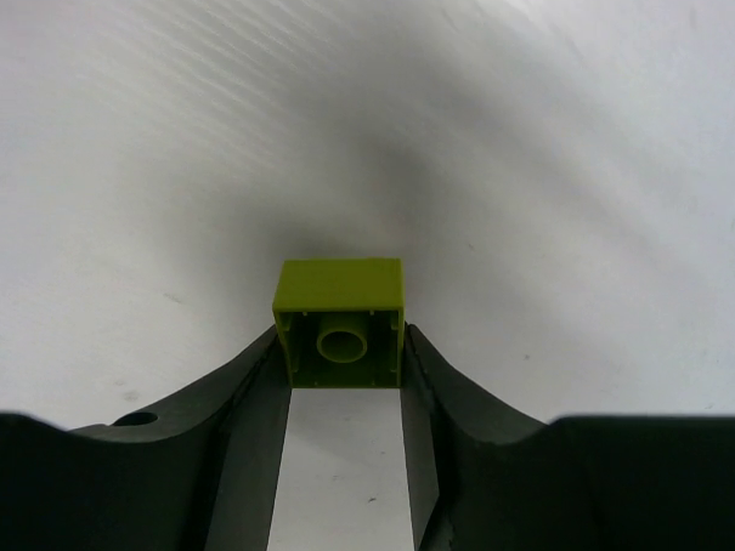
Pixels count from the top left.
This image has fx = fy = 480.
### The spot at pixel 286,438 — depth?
approximately 19 cm

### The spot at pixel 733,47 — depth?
approximately 11 cm

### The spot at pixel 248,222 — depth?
approximately 14 cm

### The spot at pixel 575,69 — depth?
approximately 12 cm

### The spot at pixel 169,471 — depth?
approximately 5 cm

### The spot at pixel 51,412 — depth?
approximately 19 cm

